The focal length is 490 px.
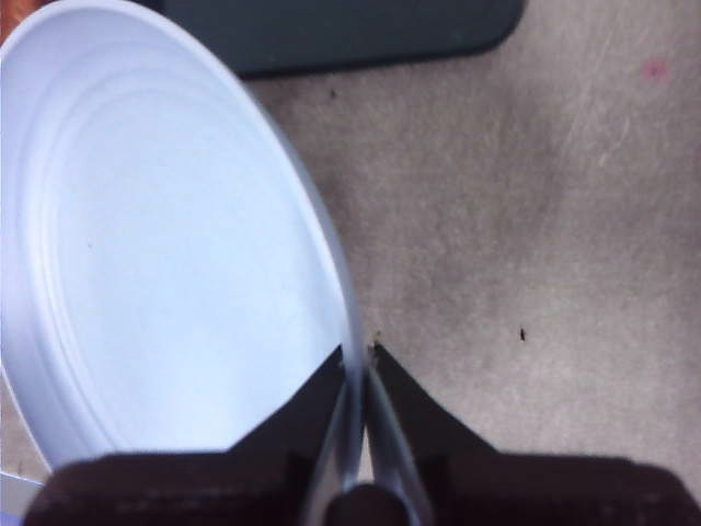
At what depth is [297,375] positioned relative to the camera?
0.513 feet

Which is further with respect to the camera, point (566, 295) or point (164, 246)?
point (566, 295)

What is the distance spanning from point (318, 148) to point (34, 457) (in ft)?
0.95

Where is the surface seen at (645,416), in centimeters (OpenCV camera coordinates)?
(12.5, 6.8, 21.6)

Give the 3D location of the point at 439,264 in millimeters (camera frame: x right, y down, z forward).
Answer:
(41, 2, 253)

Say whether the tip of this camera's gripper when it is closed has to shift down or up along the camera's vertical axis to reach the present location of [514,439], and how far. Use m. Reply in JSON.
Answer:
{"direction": "down", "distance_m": 0.055}

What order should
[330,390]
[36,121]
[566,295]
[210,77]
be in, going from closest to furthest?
[330,390] → [210,77] → [36,121] → [566,295]

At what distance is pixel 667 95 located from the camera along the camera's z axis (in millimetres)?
224

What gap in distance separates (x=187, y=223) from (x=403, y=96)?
14.7cm

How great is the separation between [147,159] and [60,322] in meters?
0.10

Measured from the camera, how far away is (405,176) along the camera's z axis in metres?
0.26

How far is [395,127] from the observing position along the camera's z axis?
0.880 feet

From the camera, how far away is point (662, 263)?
21.9 cm

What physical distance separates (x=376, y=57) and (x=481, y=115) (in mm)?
66

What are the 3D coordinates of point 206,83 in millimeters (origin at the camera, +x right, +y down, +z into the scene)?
(-45, -53, 147)

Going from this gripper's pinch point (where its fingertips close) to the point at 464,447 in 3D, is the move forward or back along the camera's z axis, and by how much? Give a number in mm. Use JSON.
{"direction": "back", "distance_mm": 42}

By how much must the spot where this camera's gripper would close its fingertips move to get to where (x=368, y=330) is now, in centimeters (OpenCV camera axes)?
(0.4, 0.7, 14.1)

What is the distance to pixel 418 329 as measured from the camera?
255 millimetres

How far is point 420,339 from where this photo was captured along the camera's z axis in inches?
10.00

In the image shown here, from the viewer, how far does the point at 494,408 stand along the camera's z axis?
0.24 meters

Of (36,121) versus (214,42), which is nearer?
(36,121)

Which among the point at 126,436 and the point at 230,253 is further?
the point at 126,436

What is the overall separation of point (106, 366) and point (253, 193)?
0.387 ft

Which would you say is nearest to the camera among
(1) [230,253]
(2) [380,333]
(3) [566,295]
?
(1) [230,253]

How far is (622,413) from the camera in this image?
220 millimetres

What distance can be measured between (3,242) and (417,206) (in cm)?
19.2

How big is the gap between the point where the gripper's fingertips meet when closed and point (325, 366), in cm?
1.4
